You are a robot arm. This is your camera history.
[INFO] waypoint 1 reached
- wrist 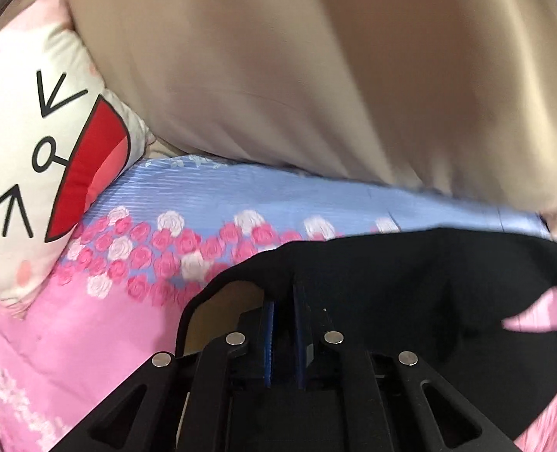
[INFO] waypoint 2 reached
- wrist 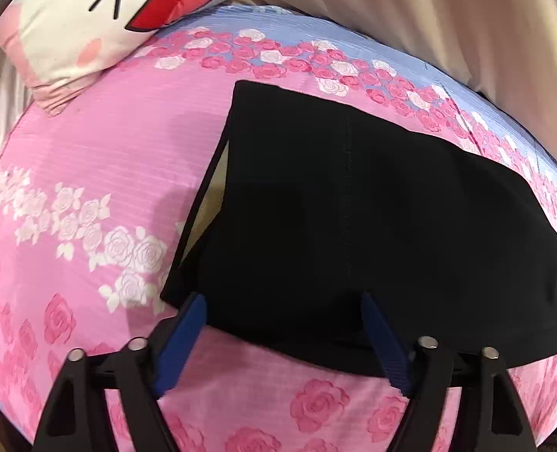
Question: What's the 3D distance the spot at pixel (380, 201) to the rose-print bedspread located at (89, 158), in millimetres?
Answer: 245 millimeters

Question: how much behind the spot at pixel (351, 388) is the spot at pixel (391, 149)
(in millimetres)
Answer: 44 millimeters

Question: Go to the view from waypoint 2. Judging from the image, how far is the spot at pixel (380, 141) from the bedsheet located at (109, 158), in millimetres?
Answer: 226 millimeters

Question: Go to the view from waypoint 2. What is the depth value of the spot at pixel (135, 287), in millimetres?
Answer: 130 millimeters

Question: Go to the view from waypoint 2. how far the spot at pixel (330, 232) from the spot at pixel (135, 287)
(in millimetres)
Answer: 128 millimeters

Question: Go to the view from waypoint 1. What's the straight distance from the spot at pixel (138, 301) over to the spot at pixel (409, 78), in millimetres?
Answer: 365 millimeters

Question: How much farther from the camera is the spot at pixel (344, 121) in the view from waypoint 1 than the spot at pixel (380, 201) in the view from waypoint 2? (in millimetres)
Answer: 96 millimeters

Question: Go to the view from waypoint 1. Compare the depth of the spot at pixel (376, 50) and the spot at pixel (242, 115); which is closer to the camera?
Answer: The spot at pixel (376, 50)

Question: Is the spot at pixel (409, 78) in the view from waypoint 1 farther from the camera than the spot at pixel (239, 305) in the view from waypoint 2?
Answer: Yes

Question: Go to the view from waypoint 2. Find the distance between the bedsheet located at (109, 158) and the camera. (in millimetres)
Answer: 162 millimeters

